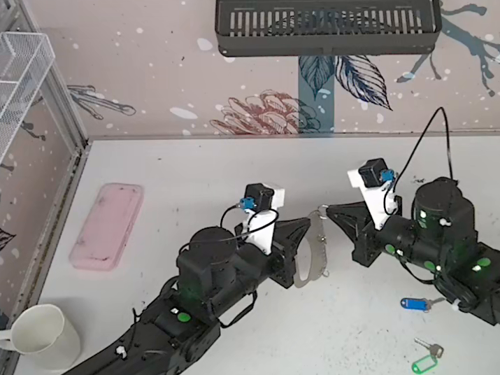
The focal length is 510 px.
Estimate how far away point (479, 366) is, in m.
0.881
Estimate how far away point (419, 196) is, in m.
0.631
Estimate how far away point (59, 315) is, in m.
0.834
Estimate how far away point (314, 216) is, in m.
0.785
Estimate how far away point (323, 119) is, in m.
1.270
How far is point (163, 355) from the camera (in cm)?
56.3
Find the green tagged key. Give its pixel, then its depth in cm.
(424, 364), 88.3 cm
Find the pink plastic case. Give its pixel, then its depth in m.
(101, 244), 1.030 m
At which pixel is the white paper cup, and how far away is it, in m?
(40, 326), 0.828 m
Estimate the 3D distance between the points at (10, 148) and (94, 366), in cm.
45.8
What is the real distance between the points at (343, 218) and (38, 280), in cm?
68.9
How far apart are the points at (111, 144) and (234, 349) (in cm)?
63.6
